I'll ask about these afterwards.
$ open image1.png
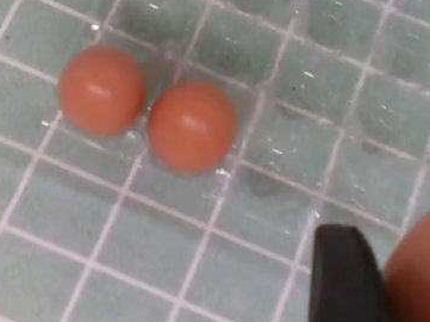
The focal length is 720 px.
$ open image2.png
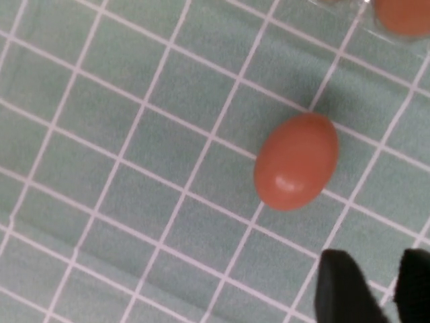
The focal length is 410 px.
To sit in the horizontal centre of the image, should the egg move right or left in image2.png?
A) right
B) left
B)
